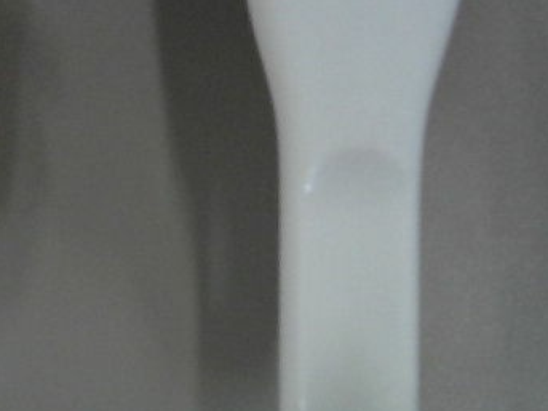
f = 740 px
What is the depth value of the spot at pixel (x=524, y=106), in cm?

Roughly 17.2 cm

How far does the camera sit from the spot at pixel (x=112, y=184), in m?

Roughly 0.175 m

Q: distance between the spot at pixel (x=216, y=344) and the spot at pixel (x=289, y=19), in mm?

Roughly 101 mm

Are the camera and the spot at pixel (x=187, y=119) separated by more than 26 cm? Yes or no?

No

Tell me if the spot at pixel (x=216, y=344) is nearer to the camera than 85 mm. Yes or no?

No

